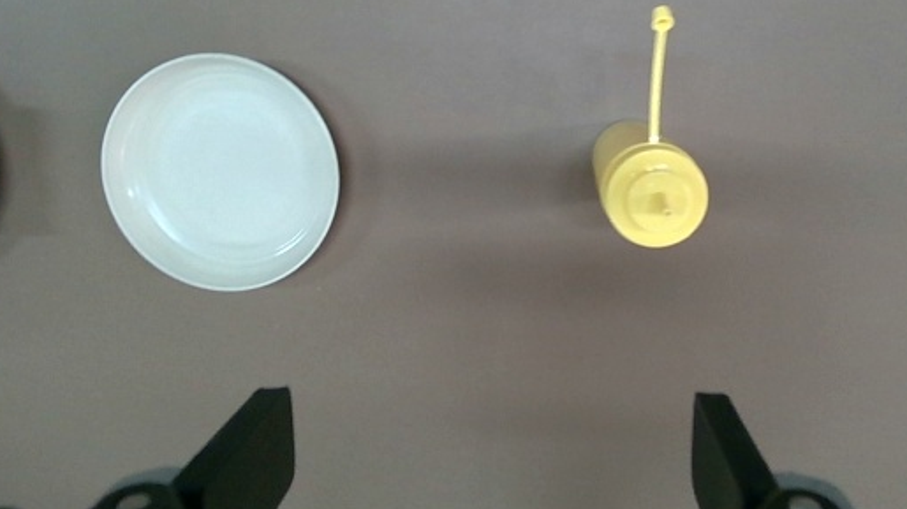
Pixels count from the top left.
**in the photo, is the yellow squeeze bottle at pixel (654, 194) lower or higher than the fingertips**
In the photo, the yellow squeeze bottle at pixel (654, 194) appears higher than the fingertips.

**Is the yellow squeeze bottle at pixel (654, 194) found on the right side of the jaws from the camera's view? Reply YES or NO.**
YES.

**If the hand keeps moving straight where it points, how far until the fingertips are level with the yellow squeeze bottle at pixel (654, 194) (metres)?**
About 0.244 metres along the axis.

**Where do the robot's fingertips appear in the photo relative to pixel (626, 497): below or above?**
In the photo, the robot's fingertips are above pixel (626, 497).

